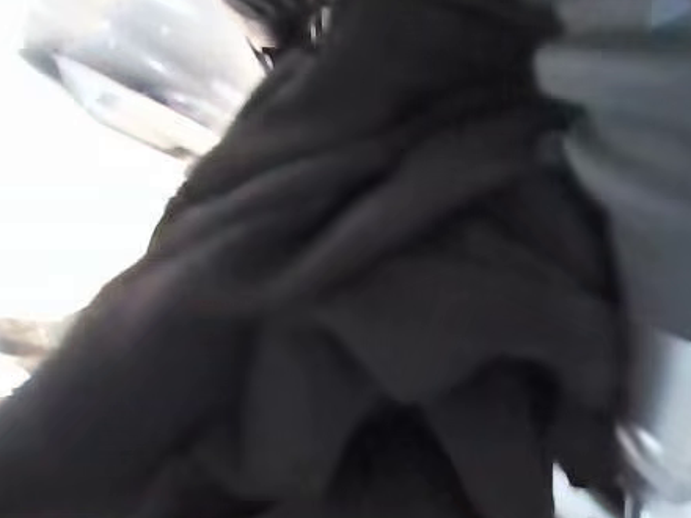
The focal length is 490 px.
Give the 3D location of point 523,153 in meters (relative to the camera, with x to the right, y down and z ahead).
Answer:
(0.030, -0.018, 0.082)

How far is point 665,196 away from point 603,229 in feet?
0.052

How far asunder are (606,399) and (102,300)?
97 mm

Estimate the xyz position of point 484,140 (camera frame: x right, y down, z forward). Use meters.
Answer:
(0.025, -0.021, 0.086)

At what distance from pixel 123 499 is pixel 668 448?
0.107m

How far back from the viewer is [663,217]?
5.9cm

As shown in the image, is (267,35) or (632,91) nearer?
(632,91)

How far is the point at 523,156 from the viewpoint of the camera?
82 mm

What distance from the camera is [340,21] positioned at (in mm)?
89

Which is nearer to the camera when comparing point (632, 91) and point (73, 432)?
point (632, 91)

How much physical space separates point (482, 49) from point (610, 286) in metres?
0.046

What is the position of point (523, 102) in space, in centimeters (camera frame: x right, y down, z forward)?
(3.2, -2.8, 8.6)

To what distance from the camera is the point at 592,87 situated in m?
0.062

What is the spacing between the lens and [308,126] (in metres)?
0.093

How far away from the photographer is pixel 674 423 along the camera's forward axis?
80 mm

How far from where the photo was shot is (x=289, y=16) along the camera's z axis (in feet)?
0.327

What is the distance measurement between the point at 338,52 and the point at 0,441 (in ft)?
0.317

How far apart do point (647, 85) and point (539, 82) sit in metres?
0.023

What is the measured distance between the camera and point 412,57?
3.43 inches

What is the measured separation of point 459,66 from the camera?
0.285 feet

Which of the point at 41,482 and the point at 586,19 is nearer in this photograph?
the point at 586,19
